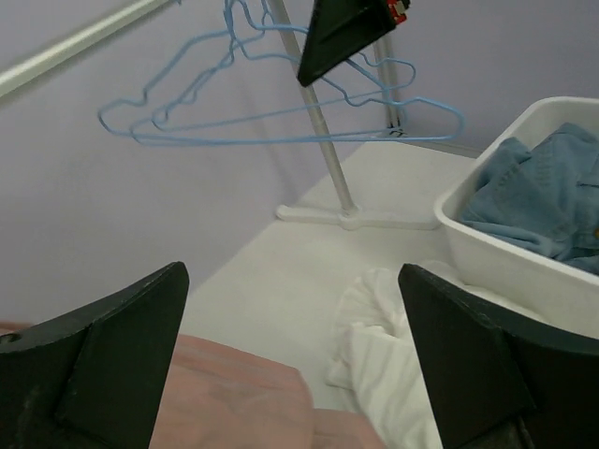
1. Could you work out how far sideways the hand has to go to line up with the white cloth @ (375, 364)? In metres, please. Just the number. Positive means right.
+0.103
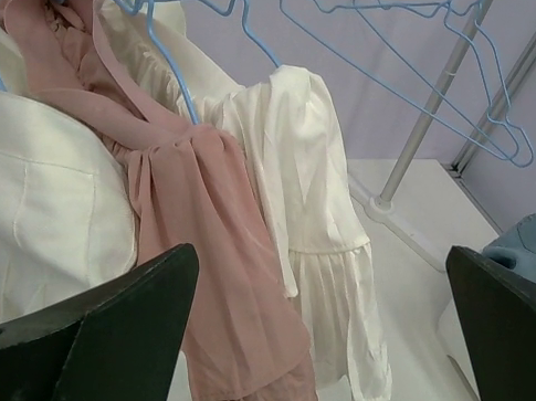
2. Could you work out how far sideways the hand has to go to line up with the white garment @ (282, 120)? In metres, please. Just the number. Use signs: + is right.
-0.035
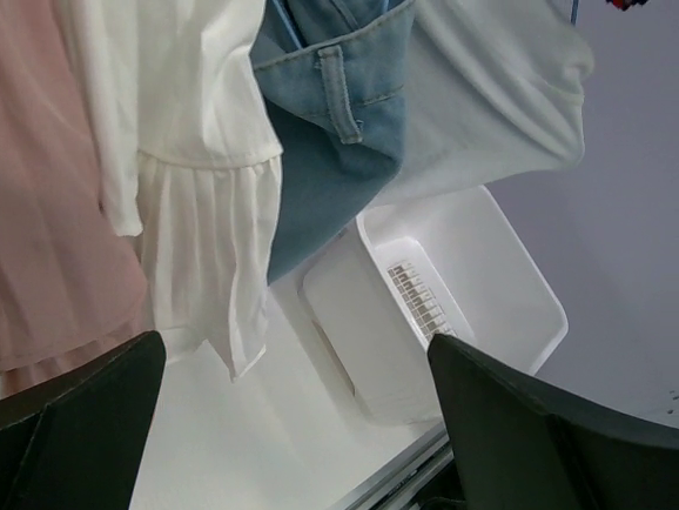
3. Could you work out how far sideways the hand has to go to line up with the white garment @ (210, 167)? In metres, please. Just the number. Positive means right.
-0.046
